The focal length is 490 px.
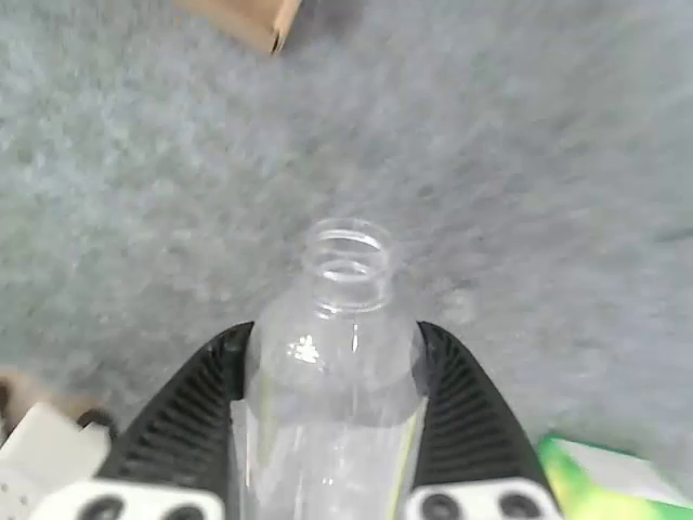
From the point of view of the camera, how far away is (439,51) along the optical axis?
0.765 feet

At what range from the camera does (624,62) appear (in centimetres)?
24.8

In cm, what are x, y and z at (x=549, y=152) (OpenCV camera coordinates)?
(10.1, -5.7, 25.5)

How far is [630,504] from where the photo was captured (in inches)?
10.55

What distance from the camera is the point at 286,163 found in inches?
9.33

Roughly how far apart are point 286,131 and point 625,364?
244mm

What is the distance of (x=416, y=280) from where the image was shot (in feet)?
0.867

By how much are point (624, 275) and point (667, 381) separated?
8.4 centimetres

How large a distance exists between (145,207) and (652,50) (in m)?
0.264

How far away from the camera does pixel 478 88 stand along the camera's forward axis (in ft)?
0.789

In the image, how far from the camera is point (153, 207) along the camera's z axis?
234 millimetres

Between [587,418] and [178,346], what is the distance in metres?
0.251

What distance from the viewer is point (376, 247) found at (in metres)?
0.254

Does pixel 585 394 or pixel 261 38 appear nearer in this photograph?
pixel 261 38

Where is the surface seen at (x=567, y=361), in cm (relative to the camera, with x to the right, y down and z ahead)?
(12.7, 6.0, 29.5)
